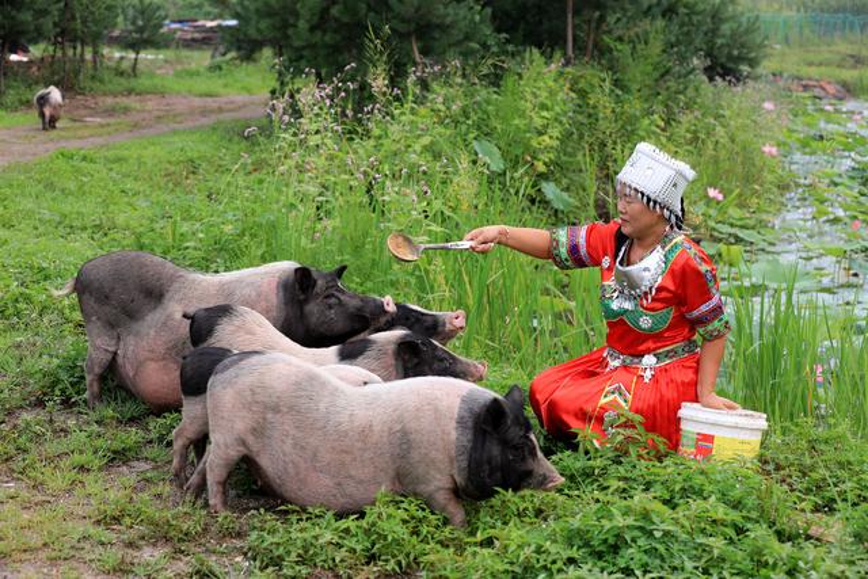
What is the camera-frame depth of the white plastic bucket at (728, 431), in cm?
504.7
